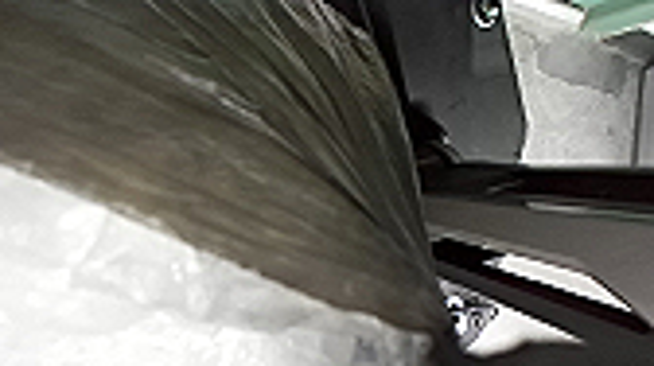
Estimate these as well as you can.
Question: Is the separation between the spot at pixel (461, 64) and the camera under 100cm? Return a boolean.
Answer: True

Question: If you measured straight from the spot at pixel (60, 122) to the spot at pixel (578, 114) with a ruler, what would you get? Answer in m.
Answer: 1.286m.

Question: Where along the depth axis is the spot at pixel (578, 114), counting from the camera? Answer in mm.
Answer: 1061mm.

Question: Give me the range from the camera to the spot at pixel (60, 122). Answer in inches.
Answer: 3.6in.

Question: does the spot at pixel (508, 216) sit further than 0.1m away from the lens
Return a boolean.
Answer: True

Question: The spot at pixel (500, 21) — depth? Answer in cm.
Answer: 56.0cm.

